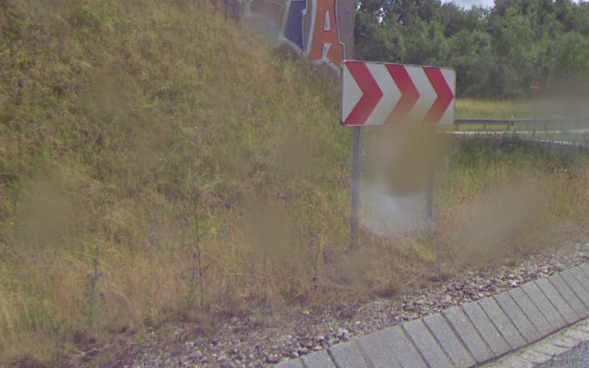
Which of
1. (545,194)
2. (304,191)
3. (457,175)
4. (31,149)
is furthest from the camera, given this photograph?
(457,175)

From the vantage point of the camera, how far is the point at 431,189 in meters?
9.34

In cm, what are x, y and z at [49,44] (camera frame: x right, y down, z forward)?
(-299, -164, 893)

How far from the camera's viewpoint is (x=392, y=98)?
641 centimetres

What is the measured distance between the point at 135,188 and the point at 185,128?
143 centimetres

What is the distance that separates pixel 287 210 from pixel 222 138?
54.4 inches

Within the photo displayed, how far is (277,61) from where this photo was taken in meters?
12.4

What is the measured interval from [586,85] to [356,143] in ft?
215

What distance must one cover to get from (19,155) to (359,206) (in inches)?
143

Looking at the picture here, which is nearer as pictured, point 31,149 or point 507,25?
point 31,149

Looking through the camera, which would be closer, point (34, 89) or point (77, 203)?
point (77, 203)

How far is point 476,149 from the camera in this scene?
45.3 feet

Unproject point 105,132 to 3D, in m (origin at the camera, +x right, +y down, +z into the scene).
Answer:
(-2.05, -0.55, 8.02)

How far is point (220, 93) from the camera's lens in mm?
9988

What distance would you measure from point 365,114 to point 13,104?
157 inches

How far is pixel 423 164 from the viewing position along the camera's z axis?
1153cm

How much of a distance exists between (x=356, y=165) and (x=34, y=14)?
4596 mm

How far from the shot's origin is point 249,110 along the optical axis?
32.9ft

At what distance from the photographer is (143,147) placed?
26.8 feet

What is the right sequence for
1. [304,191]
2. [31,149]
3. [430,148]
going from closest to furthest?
[31,149]
[304,191]
[430,148]

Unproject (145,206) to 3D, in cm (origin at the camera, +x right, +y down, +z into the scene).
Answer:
(-144, 20, 724)

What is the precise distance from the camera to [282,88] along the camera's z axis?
11435mm

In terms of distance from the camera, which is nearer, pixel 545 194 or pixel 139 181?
pixel 139 181
